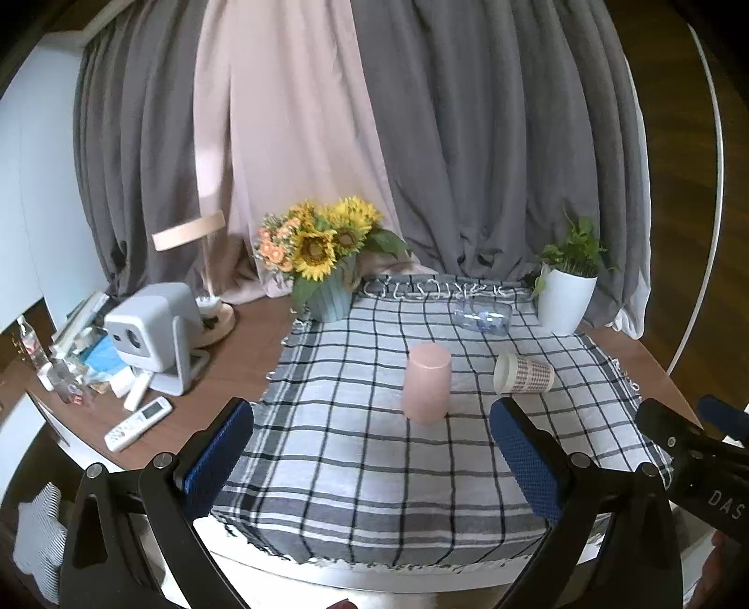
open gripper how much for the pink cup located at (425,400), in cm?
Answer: 6.3cm.
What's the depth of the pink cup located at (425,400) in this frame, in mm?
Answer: 373mm.
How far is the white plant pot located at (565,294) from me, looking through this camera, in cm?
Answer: 51.2cm.
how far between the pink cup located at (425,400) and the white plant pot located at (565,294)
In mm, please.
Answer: 404mm.
